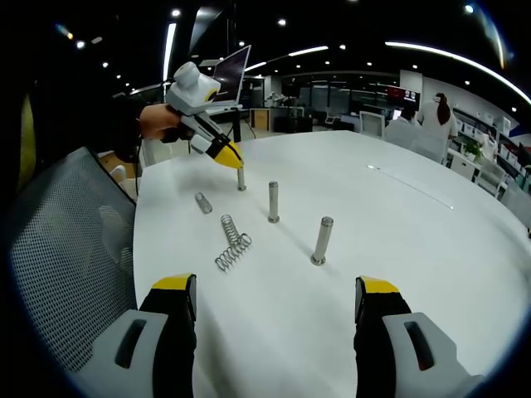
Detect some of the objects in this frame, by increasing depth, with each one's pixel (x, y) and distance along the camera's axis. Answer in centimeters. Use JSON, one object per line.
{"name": "metal spring", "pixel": [226, 259], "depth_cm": 19.1}
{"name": "metal spring", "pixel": [231, 231], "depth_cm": 22.7}
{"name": "black monitor", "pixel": [229, 72], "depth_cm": 55.2}
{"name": "white chair", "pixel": [403, 134], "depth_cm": 89.6}
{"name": "white chair", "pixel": [372, 124], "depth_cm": 200.0}
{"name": "white chair", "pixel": [330, 118], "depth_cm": 443.8}
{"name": "black monitor", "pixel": [288, 89], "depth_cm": 482.9}

